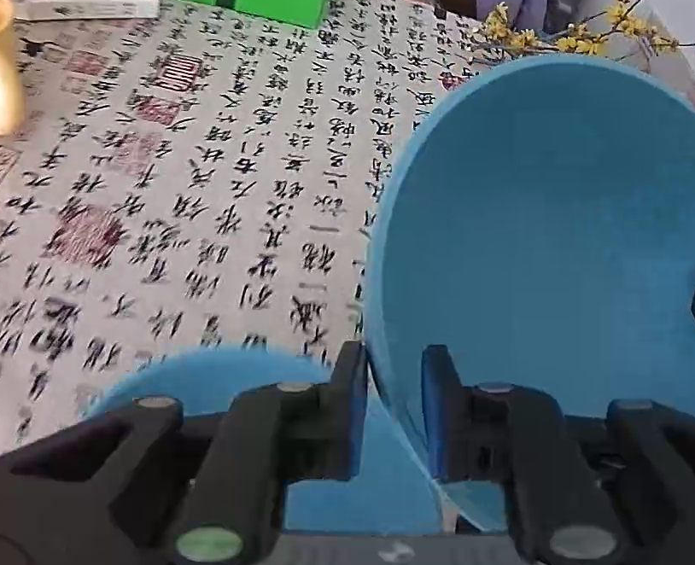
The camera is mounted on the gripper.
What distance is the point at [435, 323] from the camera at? About 19.1 centimeters.
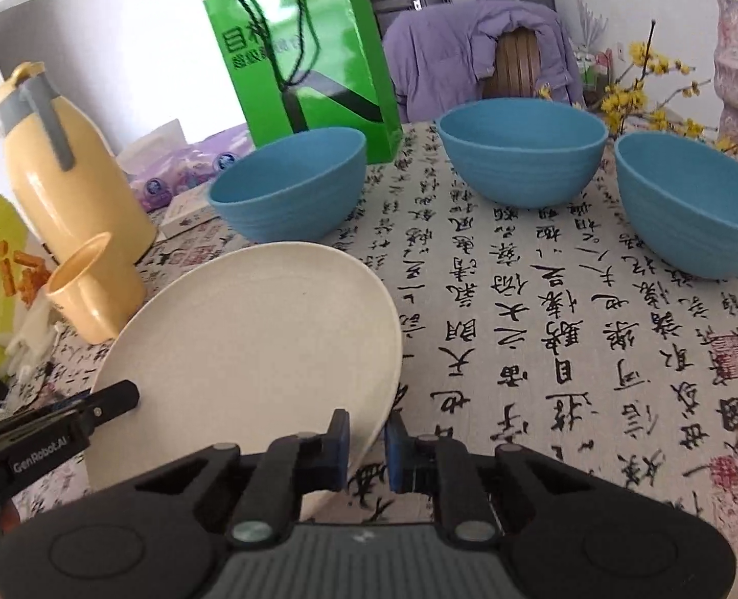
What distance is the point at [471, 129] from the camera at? About 32.9 centimeters.
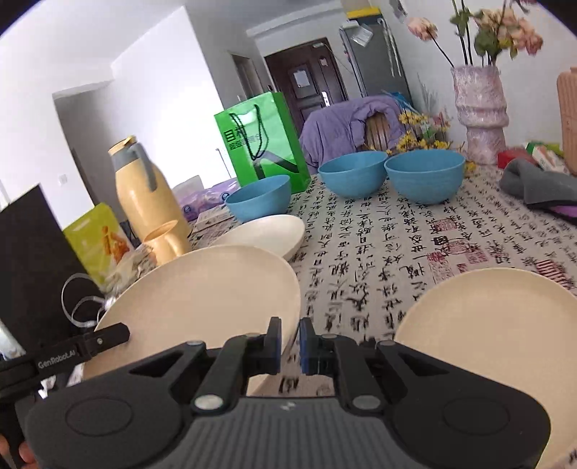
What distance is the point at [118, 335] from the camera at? About 17.8 centimeters.
